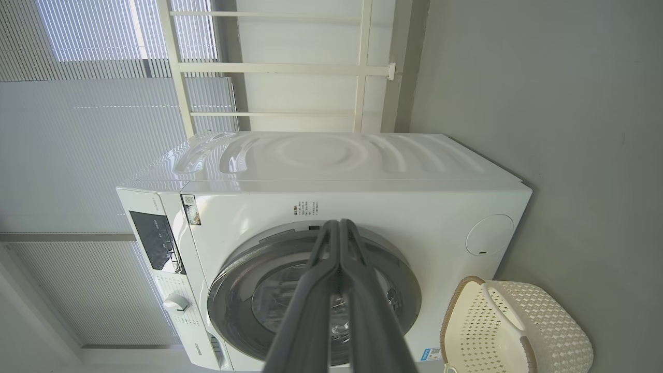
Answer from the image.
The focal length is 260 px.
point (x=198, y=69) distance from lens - 94 cm.
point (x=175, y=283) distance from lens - 50 cm.
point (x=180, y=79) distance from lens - 92 cm.
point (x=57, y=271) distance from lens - 147 cm.
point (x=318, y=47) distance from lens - 104 cm.
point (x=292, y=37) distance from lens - 102 cm.
